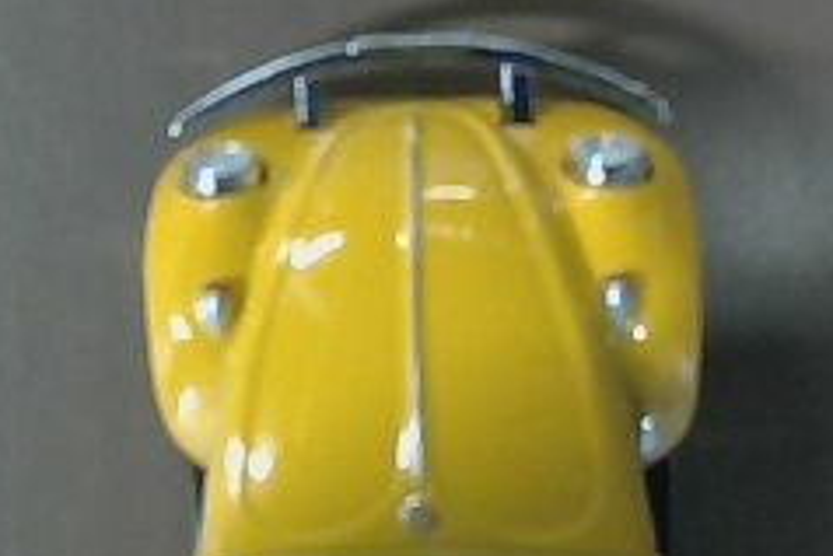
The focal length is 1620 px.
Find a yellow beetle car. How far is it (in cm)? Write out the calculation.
Pixel: (425, 281)
Edges: (200, 530), (652, 525)
Size in pixels = sqrt((652 - 200)^2 + (530 - 525)^2) = 452 px
Physical size: about 3.5 cm
Distance from the camera = focal length * physical size / size in pixels = 1620 * 3.5 / 452 = 12.5 cm
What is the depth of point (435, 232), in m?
0.129
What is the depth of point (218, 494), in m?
0.129
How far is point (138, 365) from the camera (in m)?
0.164
